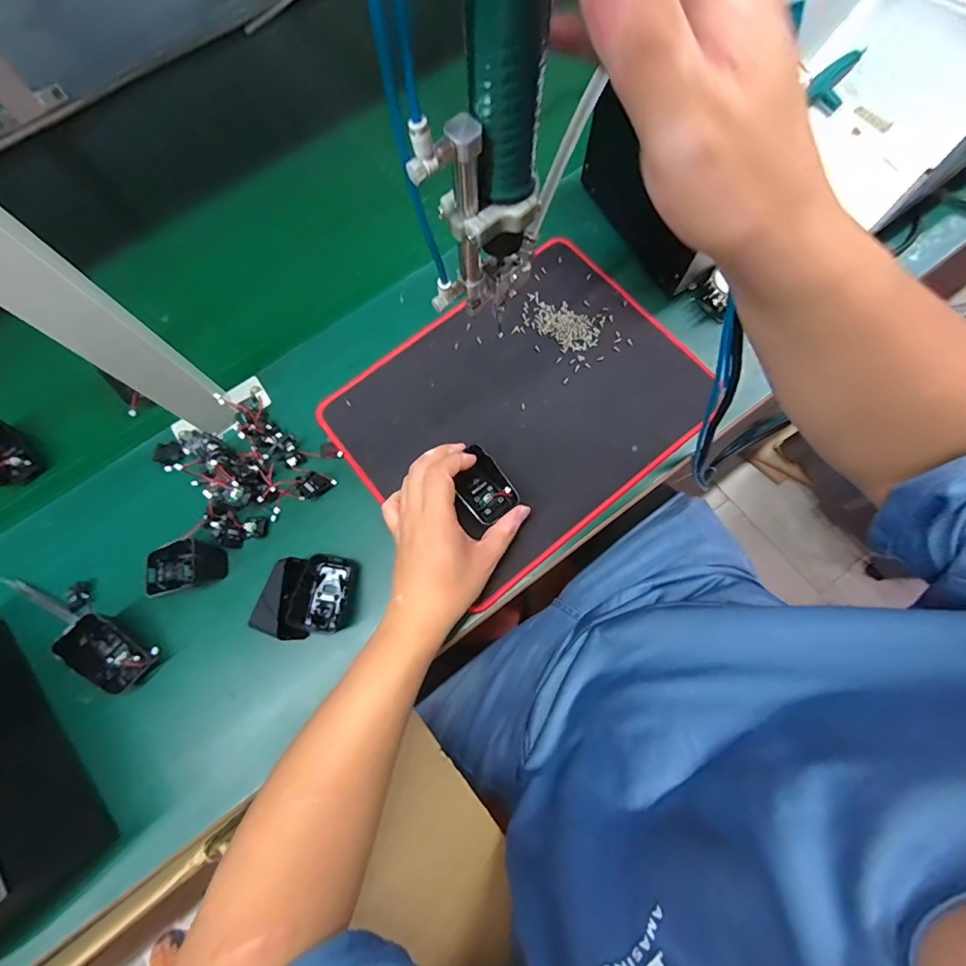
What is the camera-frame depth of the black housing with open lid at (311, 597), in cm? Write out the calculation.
Opposite edges: (258, 599), (355, 598)
Actual span across the line of sight ~ 8.8 cm
Span in pixels = sqrt((355 - 258)**2 + (599 - 598)**2) = 97 px
Focal length ~ 470 px
Distance from the camera = focal length * actual span / span in pixels = 470 * 8.8 / 97 = 42.6 cm
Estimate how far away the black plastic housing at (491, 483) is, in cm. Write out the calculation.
Opposite edges: (466, 447), (515, 507)
Actual span across the line of sight ~ 7.2 cm
Span in pixels = sqrt((515 - 466)**2 + (507 - 447)**2) = 77 px
Distance from the camera = focal length * actual span / span in pixels = 470 * 7.2 / 77 = 43.9 cm
